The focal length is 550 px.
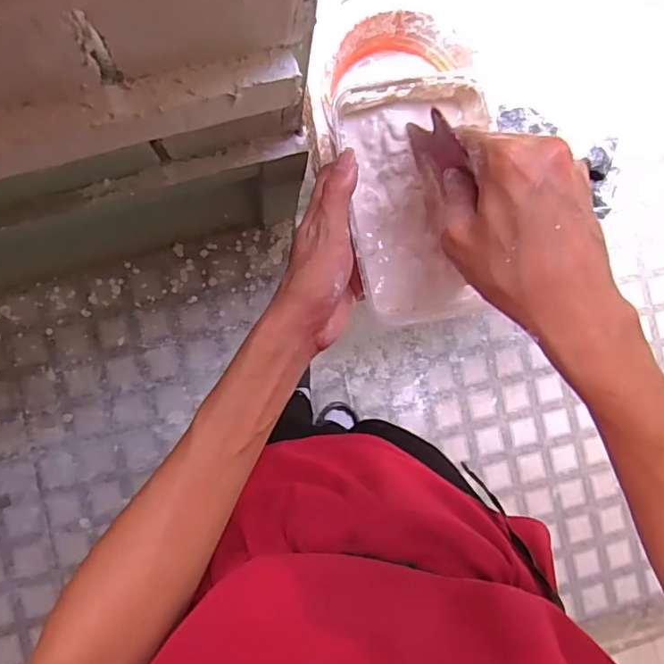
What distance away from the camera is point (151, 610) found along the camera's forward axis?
32.2cm

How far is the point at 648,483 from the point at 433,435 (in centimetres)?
123.9

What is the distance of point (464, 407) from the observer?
1517 millimetres

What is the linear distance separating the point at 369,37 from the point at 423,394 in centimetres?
92.5

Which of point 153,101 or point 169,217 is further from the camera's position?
point 169,217

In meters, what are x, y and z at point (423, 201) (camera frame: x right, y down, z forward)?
(0.066, -0.094, 0.390)

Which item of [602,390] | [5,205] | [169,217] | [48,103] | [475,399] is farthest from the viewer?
[475,399]

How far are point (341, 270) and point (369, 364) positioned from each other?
1.135m

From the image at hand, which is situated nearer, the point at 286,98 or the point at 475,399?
the point at 286,98

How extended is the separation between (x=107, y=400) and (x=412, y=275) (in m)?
1.184

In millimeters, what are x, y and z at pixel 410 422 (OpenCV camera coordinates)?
(216, 246, 1494)

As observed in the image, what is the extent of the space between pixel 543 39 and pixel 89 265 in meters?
1.384

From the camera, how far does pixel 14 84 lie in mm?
545

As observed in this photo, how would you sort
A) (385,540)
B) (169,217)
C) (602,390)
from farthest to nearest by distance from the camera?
(169,217) → (385,540) → (602,390)

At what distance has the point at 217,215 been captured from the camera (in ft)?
4.494

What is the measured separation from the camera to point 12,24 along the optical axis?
0.429 metres

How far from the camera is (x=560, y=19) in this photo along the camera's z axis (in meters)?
1.510

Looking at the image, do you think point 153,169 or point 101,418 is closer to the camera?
point 153,169

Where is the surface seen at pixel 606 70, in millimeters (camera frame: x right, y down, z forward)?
(786, -747, 1539)

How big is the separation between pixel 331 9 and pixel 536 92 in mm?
1013

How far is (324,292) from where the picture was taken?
1.149ft

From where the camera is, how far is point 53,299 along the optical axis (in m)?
1.365

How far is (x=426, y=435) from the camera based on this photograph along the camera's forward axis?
59.02 inches
